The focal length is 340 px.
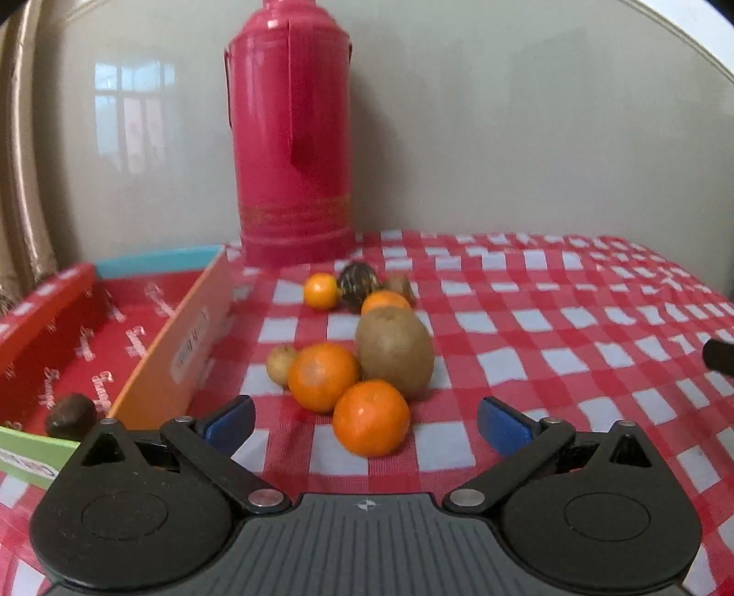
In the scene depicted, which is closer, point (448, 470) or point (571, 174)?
point (448, 470)

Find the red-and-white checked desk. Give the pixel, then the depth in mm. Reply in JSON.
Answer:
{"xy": [551, 349], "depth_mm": 247}

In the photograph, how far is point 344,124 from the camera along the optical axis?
354mm

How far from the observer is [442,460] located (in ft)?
0.543

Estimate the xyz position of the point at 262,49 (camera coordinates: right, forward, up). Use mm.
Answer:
(-110, 266, 280)

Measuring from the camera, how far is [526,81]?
41.2 centimetres

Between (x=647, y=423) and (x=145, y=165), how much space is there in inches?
27.97

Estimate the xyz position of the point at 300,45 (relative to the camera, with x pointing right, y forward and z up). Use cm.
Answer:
(-6.1, 23.9, 25.1)

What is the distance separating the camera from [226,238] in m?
0.522

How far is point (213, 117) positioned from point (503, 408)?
0.544 m

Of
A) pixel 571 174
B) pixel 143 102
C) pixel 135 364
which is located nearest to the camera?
pixel 135 364

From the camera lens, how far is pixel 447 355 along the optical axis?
0.245m

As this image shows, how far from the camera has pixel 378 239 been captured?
1.562 ft

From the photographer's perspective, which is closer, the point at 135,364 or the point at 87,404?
the point at 87,404

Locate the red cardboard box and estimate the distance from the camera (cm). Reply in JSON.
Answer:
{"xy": [202, 330], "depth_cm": 22.9}

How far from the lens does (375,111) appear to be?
1.445 feet

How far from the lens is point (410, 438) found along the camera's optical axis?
180 millimetres

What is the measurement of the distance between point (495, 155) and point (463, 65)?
15.7 centimetres

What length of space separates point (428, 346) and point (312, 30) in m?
0.301
